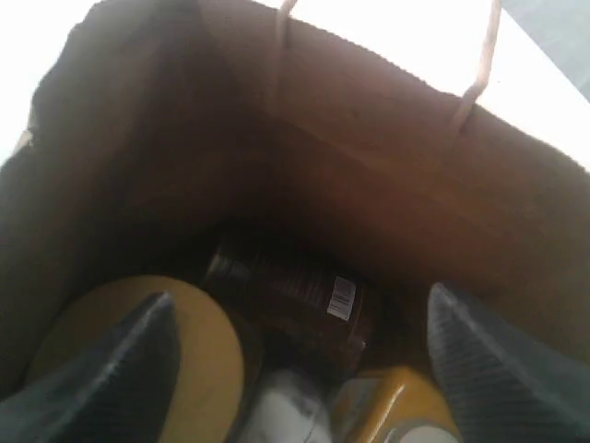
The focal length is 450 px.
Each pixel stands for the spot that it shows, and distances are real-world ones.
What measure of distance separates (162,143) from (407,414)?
170mm

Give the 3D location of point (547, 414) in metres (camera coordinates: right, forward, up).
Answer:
(0.037, 0.067, -0.031)

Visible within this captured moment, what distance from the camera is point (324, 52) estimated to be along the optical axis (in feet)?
0.511

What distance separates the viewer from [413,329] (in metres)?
0.295

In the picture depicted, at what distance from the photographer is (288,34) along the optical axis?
15.8cm

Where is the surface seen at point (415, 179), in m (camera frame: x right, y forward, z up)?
(0.049, 0.183, 0.009)

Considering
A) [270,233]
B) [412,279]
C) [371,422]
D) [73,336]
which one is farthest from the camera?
[270,233]

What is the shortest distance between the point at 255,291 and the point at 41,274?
152 mm

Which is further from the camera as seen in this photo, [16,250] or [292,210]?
[292,210]

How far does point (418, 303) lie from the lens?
0.919 feet

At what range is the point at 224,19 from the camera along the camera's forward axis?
16.5 centimetres

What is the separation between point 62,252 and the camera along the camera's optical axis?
0.556ft

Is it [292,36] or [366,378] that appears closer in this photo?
[292,36]

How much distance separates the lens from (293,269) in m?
0.305

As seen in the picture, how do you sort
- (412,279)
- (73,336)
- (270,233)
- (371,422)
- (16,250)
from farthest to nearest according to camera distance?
(270,233)
(412,279)
(371,422)
(73,336)
(16,250)

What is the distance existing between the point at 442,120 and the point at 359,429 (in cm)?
16.4

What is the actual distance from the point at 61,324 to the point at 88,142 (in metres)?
0.088

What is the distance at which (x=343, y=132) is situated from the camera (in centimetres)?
18.4

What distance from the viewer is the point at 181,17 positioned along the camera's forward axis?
167 millimetres

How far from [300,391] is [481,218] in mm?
148

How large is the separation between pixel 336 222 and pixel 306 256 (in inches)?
2.35

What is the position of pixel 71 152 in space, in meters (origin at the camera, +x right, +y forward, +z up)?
(-0.072, 0.149, 0.016)

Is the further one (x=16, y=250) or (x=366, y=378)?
(x=366, y=378)
